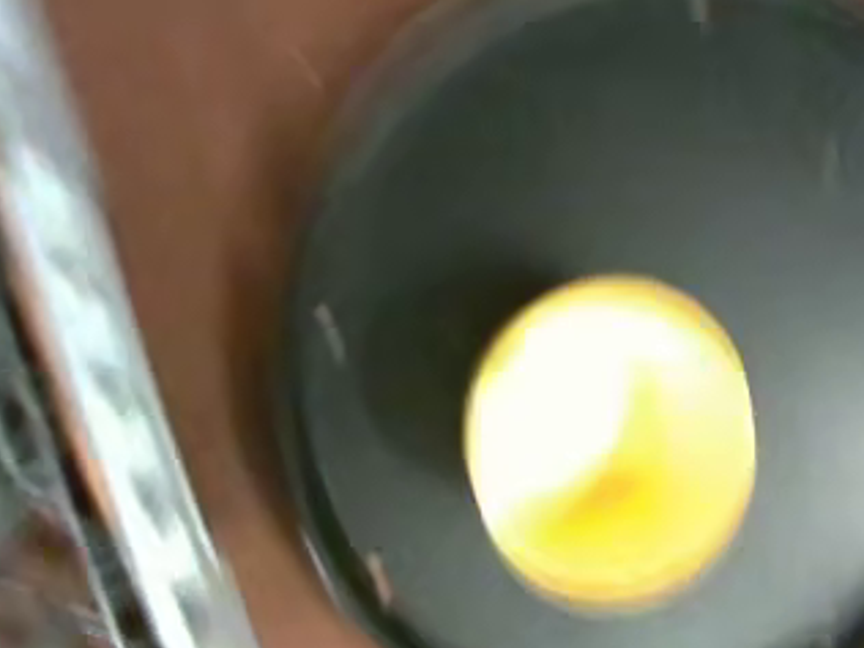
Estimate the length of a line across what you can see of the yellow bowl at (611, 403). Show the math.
Real size ≈ 11.7 cm
Opposite edges: (466, 442), (753, 442)
Size in the image = 753 - 466 = 287 px
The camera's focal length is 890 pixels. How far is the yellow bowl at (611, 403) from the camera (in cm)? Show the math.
Depth = focal length · real size / size in the image = 890 · 11.7 / 287 = 36.3 cm
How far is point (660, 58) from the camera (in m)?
0.379
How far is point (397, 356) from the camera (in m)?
0.371
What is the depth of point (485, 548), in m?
0.391
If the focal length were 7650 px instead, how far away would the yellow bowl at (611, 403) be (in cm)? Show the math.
Depth = focal length · real size / size in the image = 7650 · 11.7 / 287 = 311.9 cm
